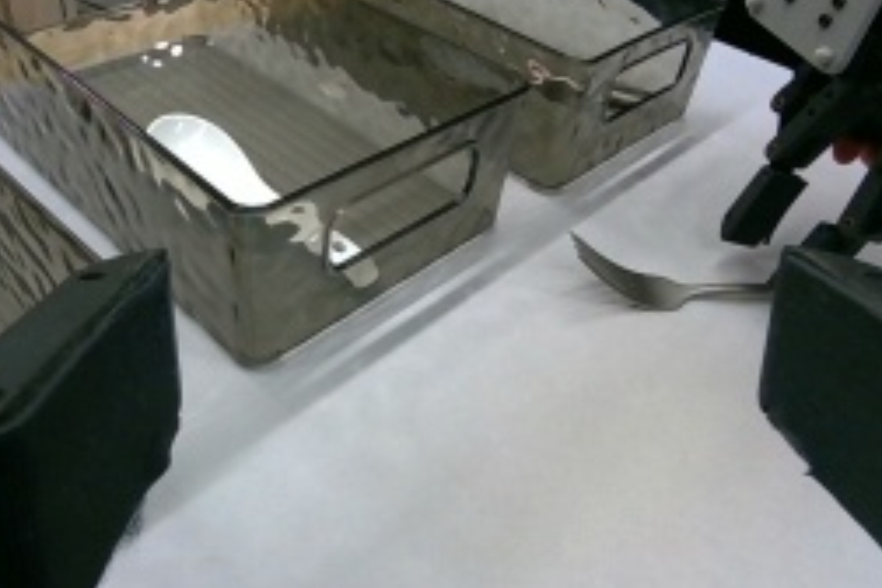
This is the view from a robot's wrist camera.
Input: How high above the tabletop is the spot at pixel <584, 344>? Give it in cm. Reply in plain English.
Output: It's 0.0cm up.
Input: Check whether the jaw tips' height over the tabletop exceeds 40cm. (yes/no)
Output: No
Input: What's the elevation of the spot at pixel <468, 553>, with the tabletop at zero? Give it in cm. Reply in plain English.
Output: It's 0.0cm up.
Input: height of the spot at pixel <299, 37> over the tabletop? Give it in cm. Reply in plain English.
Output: Its height is 4.2cm.
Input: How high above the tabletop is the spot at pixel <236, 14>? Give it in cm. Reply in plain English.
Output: Its height is 3.5cm.
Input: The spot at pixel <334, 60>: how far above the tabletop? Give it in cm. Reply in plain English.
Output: It's 3.9cm up.
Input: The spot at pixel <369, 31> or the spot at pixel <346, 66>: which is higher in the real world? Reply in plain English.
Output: The spot at pixel <369, 31> is higher.
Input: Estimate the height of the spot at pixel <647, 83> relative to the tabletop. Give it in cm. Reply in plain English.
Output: It's 3.3cm up.
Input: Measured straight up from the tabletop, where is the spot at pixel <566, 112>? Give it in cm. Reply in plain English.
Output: It's 5.1cm up.
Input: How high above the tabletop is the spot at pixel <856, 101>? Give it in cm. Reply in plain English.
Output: Its height is 9.3cm.
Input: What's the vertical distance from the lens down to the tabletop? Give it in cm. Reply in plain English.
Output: The camera is at 22.1cm.
